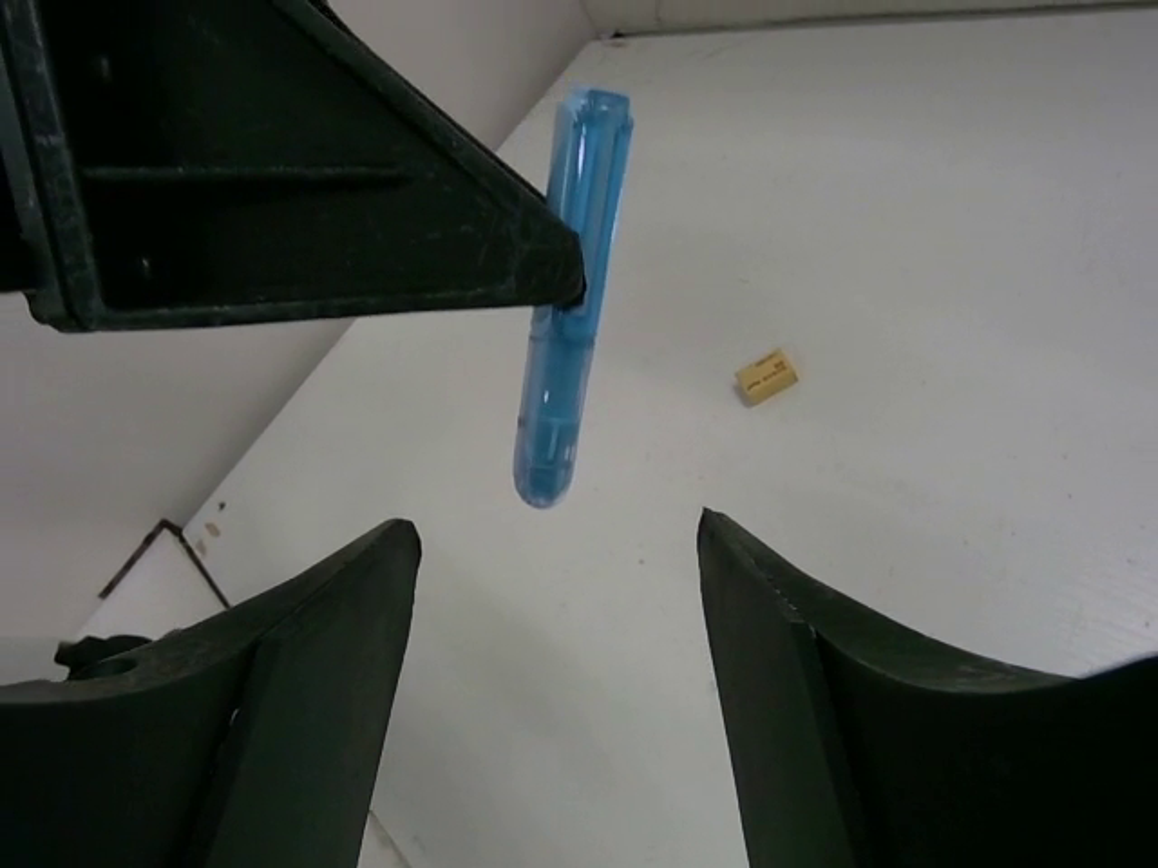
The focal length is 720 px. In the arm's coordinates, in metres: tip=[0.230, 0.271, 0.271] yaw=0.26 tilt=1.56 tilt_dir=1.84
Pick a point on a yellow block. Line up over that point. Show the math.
Yellow block: pixel (769, 375)
Going straight down, the gripper lands at: (832, 787)
Gap right in the picture ≈ 0.018 m (measured in the arm's xy plane; from this camera angle, the point appears left of the landing spot)
Gap up in the picture ≈ 0.226 m
Picture right, in the arm's axes = (cos(yaw), sin(yaw)) = (cos(0.26), sin(0.26)) = (0.966, 0.257)
Picture up, in the arm's axes = (-sin(yaw), cos(yaw)) = (-0.257, 0.966)
Move = gap right × picture right + gap up × picture up = 0.018 × (0.966, 0.257) + 0.226 × (-0.257, 0.966) = (-0.041, 0.223) m
Goal = tip + move = (0.230, 0.271) + (-0.041, 0.223) = (0.189, 0.494) m
Length of the move = √((-0.041)² + 0.223²) = 0.227 m
Lined up already (within 0.02 m)? 0.227 ≥ 0.02, so no
